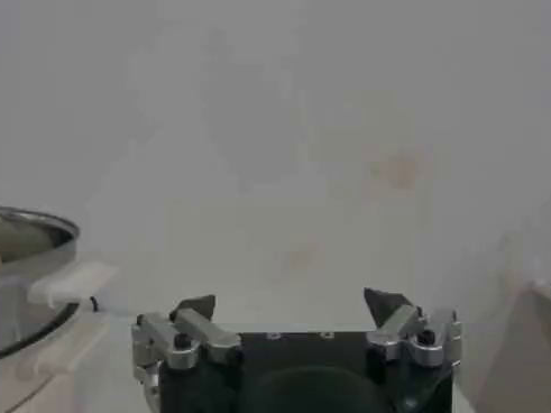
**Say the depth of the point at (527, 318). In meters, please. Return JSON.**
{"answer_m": 0.641}

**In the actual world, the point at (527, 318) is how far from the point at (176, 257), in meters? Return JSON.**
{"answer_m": 0.633}

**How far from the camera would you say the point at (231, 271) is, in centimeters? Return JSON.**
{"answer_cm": 64.6}

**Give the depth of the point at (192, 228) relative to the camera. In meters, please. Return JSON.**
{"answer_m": 0.638}

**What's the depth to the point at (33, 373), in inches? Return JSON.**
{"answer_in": 11.8}

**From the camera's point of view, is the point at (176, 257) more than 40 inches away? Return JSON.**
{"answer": false}

